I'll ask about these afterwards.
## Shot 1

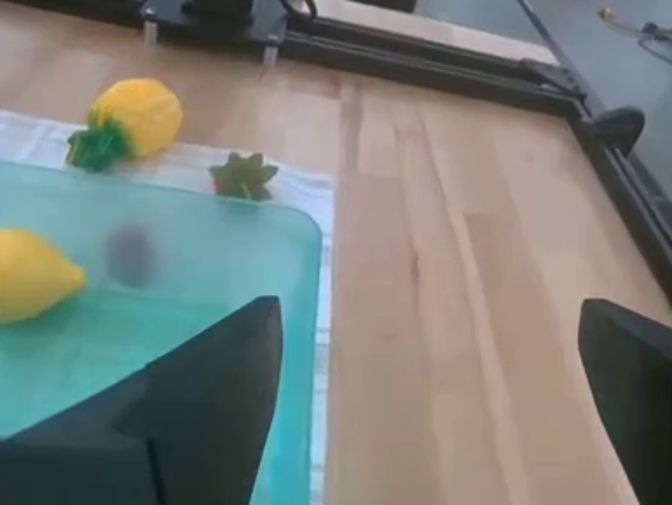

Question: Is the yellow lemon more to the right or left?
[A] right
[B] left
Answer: [B] left

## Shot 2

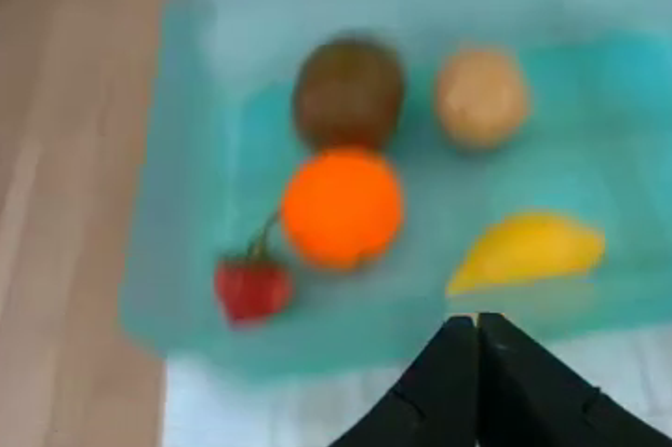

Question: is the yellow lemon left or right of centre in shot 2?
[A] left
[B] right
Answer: [B] right

